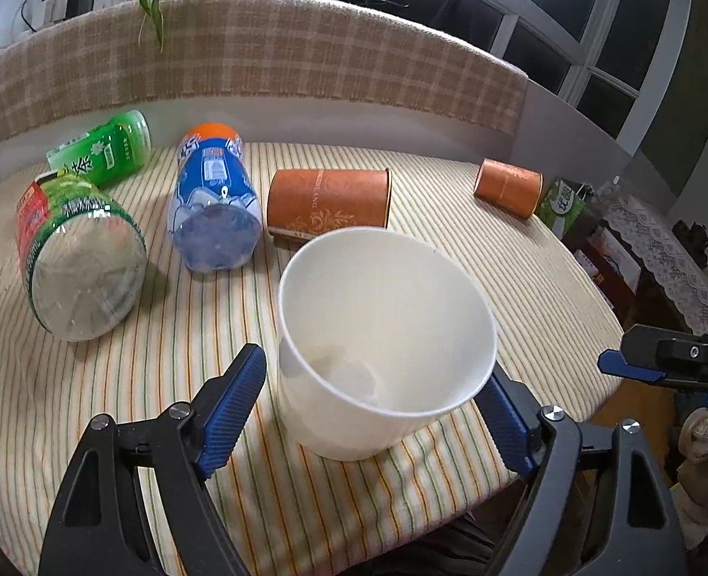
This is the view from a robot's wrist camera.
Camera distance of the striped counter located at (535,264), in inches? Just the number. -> 12.4
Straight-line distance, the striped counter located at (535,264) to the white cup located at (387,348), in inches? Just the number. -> 10.4
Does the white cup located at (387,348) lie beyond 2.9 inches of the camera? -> Yep
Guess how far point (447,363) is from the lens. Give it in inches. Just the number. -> 4.6
